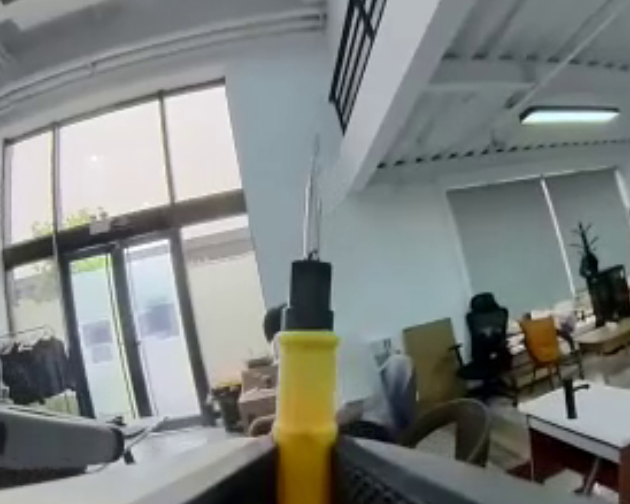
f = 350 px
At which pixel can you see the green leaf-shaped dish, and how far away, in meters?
No green leaf-shaped dish in view
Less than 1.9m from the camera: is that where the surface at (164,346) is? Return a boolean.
False
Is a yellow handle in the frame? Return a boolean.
True
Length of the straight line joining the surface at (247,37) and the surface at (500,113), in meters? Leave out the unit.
3.36
